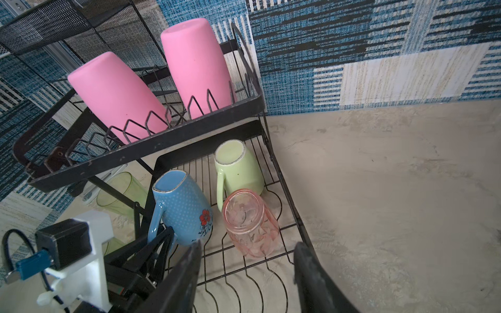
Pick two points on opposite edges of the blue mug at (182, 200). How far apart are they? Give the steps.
Physical size ≈ 11.6 cm
Edges: (178, 243), (185, 172)
Size in pixels = √((185 - 178)² + (243 - 172)²) = 71 px
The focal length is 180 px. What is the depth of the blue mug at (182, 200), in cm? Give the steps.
Distance = focal length · physical size / size in pixels = 180 · 11.6 / 71 = 29.4 cm
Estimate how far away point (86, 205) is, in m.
0.529
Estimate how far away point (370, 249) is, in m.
0.279
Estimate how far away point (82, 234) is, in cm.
16.7
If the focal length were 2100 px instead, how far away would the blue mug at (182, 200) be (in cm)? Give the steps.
Distance = focal length · physical size / size in pixels = 2100 · 11.6 / 71 = 343.1 cm
